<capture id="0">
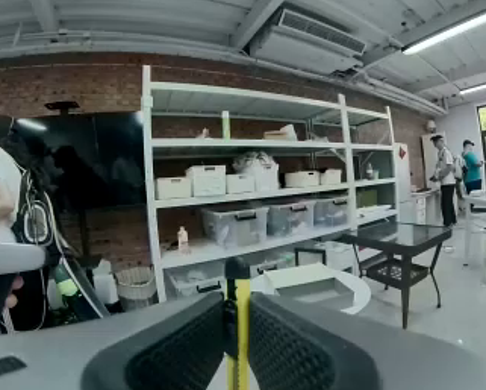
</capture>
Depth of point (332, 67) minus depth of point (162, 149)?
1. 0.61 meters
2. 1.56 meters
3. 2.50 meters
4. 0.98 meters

4

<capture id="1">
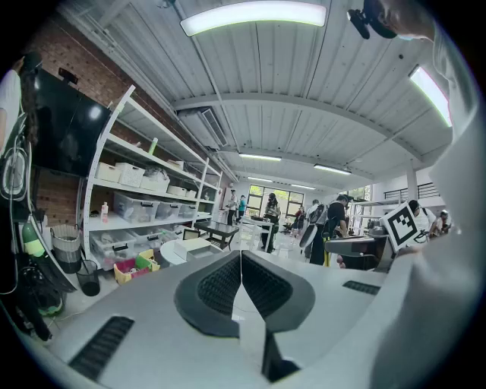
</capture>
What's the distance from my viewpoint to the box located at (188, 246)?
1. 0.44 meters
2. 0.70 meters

2

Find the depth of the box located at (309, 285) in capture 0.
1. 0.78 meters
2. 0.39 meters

1

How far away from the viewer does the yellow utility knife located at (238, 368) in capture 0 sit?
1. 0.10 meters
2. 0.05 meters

1

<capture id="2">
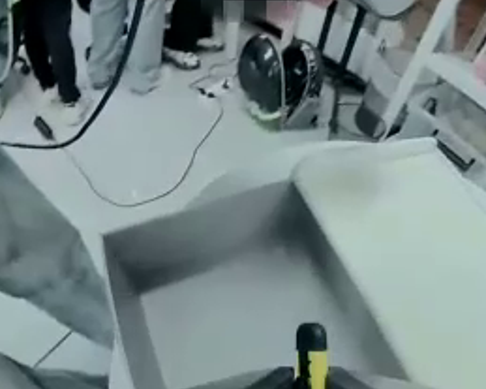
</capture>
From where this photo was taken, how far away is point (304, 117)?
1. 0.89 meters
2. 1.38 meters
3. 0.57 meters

2

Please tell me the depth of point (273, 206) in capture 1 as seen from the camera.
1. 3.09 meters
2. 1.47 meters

1

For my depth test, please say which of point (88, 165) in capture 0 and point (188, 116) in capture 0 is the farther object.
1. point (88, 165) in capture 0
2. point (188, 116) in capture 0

2

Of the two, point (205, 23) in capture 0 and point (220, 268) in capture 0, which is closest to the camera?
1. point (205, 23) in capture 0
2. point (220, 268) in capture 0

2

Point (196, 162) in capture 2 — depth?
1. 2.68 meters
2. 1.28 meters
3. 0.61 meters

2

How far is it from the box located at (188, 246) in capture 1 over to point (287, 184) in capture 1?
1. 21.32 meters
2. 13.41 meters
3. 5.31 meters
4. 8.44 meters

3

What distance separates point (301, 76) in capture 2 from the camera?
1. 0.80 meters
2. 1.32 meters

2

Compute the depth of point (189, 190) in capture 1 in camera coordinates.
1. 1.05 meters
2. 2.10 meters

2

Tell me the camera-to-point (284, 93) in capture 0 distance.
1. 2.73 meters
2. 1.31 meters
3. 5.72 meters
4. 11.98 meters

1

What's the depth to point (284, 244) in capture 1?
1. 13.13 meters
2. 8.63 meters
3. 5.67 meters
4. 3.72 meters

4

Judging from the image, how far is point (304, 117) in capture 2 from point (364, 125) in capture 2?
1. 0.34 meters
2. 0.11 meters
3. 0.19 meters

1

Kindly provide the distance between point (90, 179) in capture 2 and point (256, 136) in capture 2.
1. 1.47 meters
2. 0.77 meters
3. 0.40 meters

2

